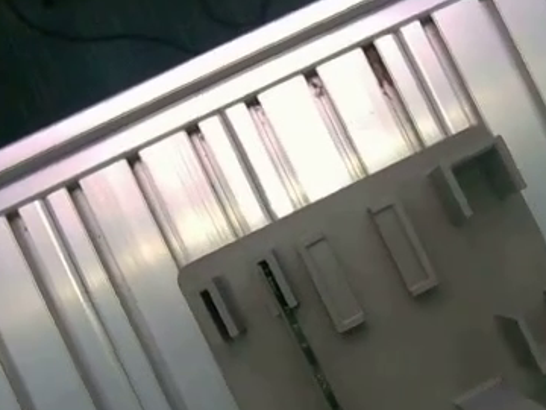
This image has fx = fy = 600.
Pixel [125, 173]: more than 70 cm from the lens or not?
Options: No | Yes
No
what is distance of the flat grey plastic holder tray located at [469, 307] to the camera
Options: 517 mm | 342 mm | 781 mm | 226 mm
342 mm
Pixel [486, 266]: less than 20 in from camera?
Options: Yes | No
Yes
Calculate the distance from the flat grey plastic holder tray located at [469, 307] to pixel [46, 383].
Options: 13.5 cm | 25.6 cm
25.6 cm
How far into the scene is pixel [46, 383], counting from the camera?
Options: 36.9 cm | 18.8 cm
36.9 cm
